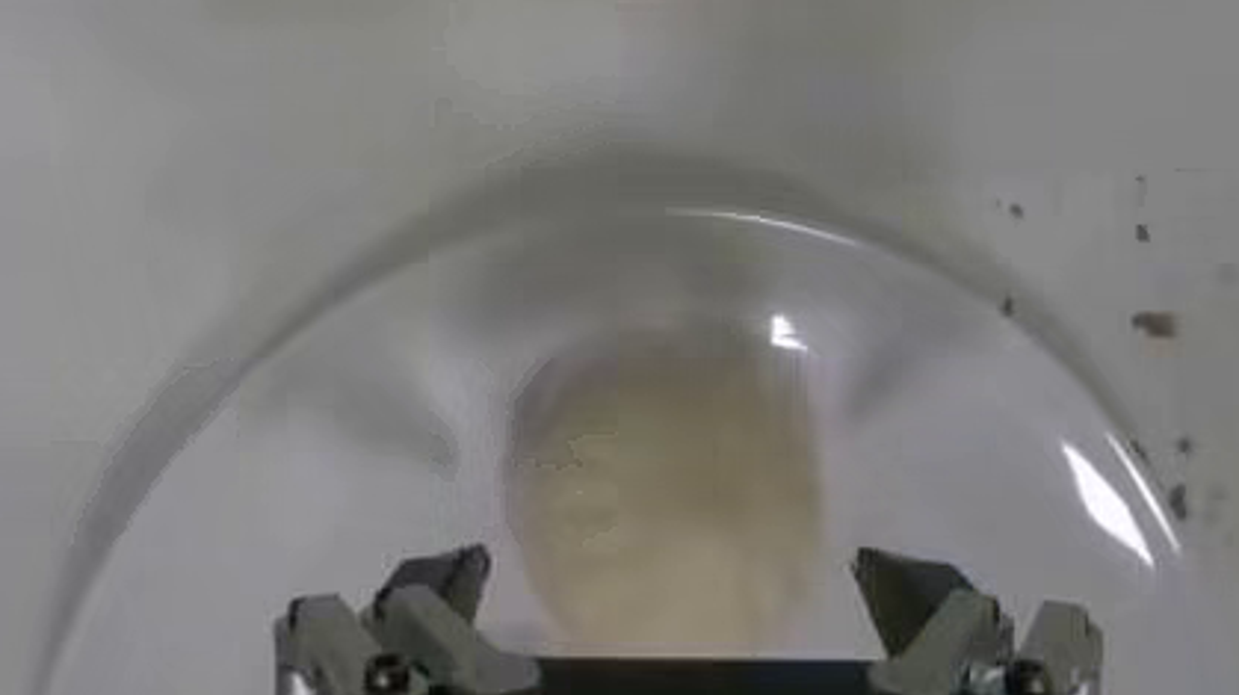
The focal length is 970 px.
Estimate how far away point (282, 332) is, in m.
0.261
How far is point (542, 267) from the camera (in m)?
0.266
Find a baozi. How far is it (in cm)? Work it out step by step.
Pixel: (663, 501)
Opposite edges: (510, 511), (816, 477)
Span in pixels = sqrt((816 - 510)**2 + (511 - 477)**2) = 308 px
Physical span ~ 8.7 cm
Distance from the camera = focal length * physical span / span in pixels = 970 * 8.7 / 308 = 27.4 cm
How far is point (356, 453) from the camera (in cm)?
25.8
